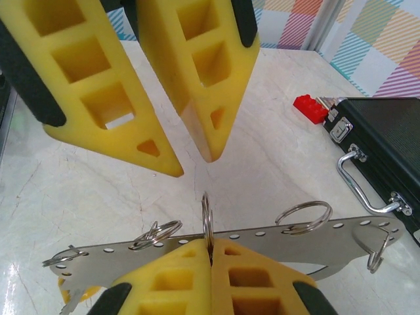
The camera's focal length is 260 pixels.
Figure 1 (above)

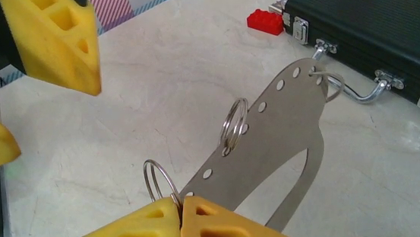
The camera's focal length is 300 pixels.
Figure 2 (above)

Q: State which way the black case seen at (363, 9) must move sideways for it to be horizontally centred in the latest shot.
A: Left
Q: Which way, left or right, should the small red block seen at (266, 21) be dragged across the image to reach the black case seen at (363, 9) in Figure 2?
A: Right
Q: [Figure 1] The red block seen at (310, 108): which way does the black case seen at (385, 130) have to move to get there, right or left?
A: Left
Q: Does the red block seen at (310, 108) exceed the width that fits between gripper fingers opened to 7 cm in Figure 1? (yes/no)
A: No
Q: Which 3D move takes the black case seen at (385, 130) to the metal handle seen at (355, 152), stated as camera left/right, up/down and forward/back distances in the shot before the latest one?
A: 4.3 cm to the left, 3.4 cm down, 0.7 cm forward
